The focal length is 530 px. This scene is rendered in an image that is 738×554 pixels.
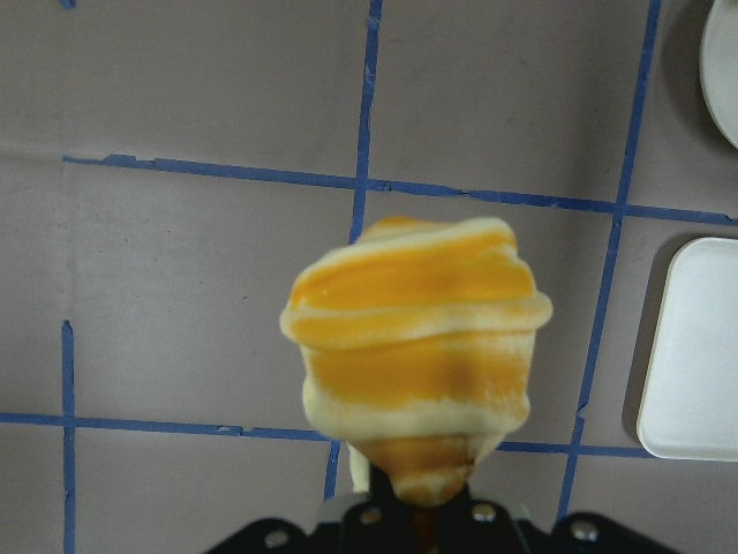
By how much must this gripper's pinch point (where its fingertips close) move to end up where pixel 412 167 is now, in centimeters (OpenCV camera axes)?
(2.1, -15.2, 30.7)

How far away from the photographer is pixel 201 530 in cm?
51.9

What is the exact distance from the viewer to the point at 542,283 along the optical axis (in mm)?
496

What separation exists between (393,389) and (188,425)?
421mm

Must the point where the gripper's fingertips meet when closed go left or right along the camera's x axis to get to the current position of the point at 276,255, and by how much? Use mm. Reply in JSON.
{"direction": "left", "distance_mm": 99}

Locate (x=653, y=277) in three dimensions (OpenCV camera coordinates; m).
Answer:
(0.262, 0.004, 0.503)

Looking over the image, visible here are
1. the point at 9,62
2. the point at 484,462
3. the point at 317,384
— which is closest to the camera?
the point at 317,384

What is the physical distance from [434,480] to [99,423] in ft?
1.500

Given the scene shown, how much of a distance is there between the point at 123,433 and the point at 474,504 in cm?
46.6

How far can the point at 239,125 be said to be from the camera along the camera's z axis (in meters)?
0.449

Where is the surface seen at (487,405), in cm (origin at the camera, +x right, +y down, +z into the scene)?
(2.8, 3.3, 13.5)

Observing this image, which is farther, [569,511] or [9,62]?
[569,511]

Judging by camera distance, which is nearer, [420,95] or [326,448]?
[420,95]

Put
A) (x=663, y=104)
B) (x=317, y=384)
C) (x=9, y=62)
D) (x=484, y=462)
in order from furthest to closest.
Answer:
(x=484, y=462) > (x=663, y=104) > (x=9, y=62) > (x=317, y=384)

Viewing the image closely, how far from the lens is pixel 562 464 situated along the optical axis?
0.535 m

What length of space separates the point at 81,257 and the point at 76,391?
12.4 cm

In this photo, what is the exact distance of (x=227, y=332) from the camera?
1.585 feet

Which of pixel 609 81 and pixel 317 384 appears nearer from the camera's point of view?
pixel 317 384

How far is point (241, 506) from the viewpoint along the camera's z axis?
0.517m

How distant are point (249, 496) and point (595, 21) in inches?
21.07

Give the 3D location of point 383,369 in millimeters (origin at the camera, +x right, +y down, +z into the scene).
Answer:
(2, 24, 134)

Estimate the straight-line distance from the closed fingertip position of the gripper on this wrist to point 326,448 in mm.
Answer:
374

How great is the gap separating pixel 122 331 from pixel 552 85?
43.6cm

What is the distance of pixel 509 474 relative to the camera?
0.532 meters

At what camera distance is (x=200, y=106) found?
0.444 metres

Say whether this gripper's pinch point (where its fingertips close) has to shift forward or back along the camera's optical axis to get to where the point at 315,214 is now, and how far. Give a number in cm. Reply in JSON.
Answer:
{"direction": "forward", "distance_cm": 30.9}

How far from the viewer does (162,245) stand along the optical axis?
0.464m
